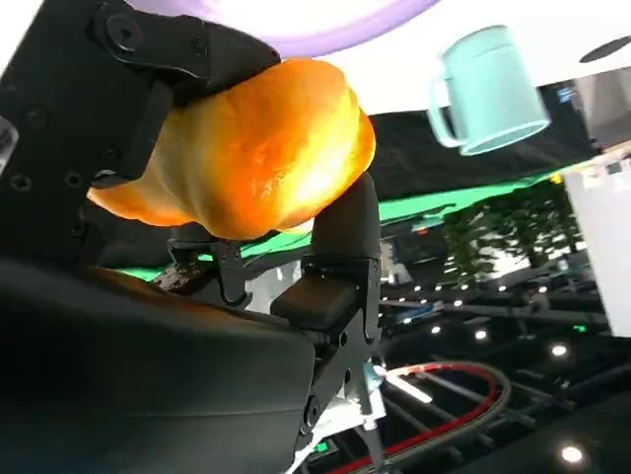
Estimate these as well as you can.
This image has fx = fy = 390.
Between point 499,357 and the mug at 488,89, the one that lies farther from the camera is point 499,357.
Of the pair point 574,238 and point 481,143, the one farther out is point 574,238.
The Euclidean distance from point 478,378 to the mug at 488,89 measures 5.27 metres.
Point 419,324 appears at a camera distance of 5.36 metres.
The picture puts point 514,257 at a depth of 3.98 metres.
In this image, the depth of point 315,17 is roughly 0.24 metres.
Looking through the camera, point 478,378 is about 4.88 metres away.
